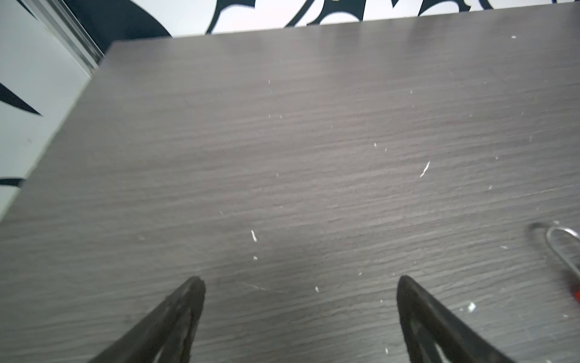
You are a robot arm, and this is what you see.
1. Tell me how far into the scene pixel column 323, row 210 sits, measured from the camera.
approximately 7.7in
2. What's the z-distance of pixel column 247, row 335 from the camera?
approximately 5.7in
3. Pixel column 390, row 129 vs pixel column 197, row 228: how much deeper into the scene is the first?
approximately 2.5in
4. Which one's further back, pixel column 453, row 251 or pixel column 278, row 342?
pixel column 453, row 251
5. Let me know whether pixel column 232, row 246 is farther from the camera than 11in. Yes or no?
no
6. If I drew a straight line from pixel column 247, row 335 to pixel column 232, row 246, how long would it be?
approximately 2.5in
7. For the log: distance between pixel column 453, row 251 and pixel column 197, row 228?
approximately 8.9in
